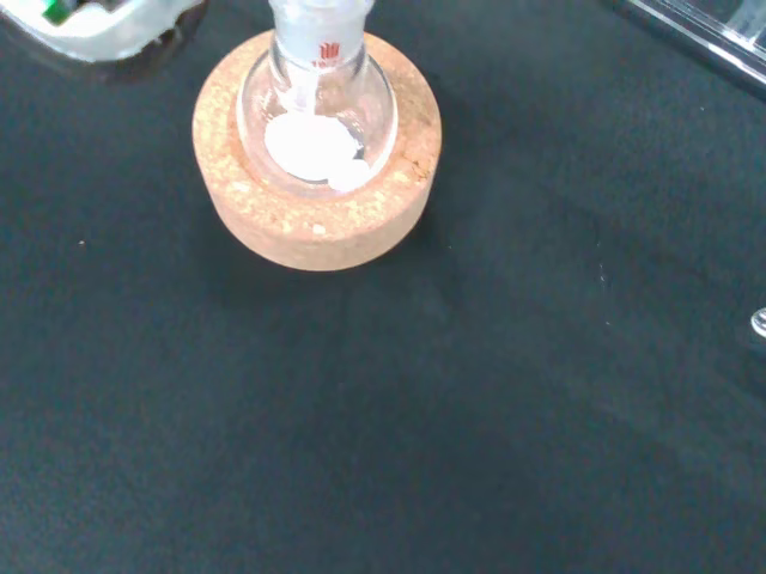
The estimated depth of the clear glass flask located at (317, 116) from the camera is 21.3 centimetres.
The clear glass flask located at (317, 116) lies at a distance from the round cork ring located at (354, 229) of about 3.5 centimetres.
